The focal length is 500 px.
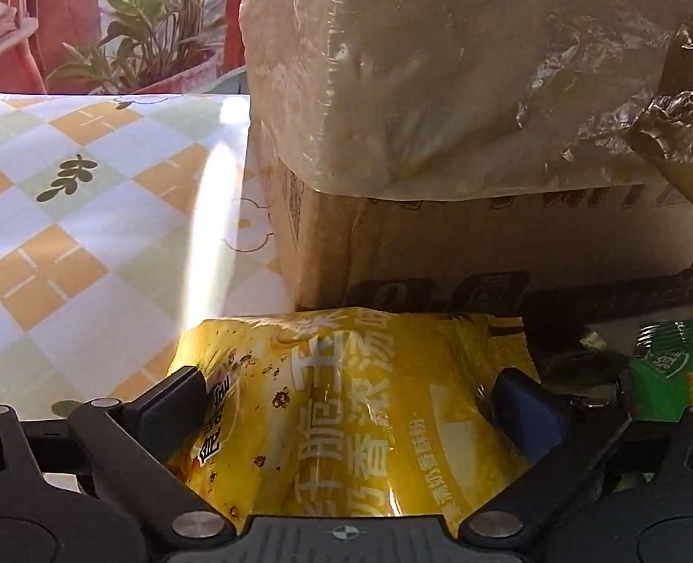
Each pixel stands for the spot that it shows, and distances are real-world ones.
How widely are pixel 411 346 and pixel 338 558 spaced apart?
0.087 meters

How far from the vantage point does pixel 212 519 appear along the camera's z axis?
0.208 ft

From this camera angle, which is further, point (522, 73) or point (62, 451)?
point (522, 73)

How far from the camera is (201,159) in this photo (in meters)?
0.299

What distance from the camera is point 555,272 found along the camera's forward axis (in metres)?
0.202

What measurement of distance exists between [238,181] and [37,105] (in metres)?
0.203

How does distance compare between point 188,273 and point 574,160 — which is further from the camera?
point 188,273

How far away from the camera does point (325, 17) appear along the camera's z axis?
0.371 ft

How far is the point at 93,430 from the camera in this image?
3.34 inches

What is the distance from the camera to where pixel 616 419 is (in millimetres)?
87

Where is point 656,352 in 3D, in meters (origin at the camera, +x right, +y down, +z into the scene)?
(0.121, 0.029, 0.170)

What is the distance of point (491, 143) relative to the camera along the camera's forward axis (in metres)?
0.140

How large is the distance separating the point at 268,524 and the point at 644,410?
151mm

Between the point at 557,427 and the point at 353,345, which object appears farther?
the point at 353,345

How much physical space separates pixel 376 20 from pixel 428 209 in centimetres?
6.6

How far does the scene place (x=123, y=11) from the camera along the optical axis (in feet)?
2.164

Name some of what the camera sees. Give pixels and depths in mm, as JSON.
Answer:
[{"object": "yellow packet", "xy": [357, 407], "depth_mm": 123}, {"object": "desk", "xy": [19, 218], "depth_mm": 245}, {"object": "cardboard box", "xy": [523, 231], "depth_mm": 177}]

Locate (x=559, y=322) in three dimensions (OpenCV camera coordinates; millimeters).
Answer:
(107, 22, 239)
